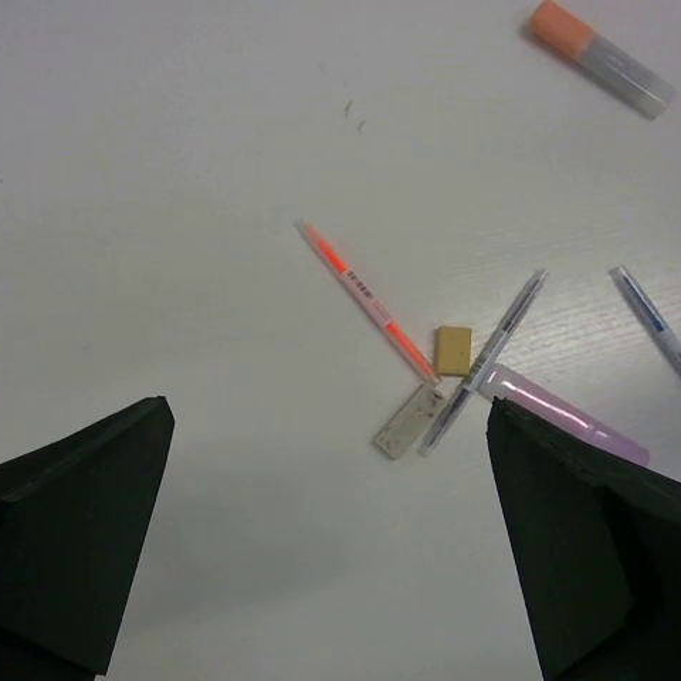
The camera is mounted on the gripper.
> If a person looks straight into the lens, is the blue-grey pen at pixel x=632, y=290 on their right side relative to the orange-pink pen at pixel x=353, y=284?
no
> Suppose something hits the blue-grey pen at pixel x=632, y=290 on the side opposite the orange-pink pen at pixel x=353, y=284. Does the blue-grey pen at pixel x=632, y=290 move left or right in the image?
left
